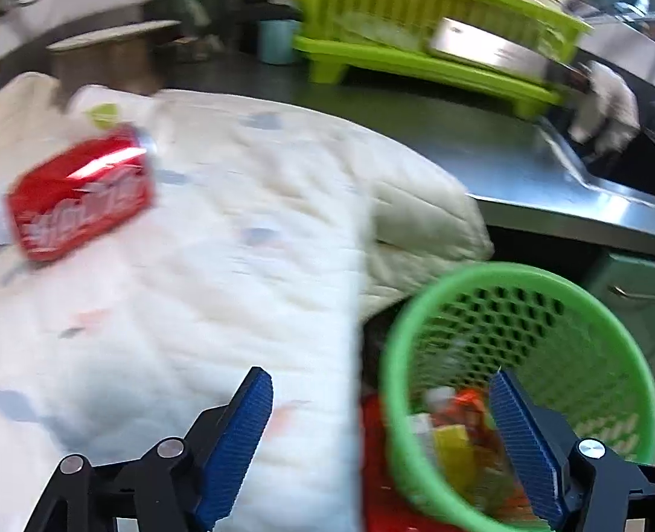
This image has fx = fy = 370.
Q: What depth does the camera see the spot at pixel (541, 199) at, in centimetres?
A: 32.1 cm or so.
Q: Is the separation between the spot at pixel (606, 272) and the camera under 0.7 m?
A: yes
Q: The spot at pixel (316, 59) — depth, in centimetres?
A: Roughly 43.6 cm.
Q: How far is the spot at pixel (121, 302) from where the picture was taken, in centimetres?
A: Approximately 19.8 cm.
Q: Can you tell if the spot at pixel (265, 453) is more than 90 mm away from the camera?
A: yes
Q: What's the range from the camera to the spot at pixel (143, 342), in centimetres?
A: Somewhere near 18.3 cm.
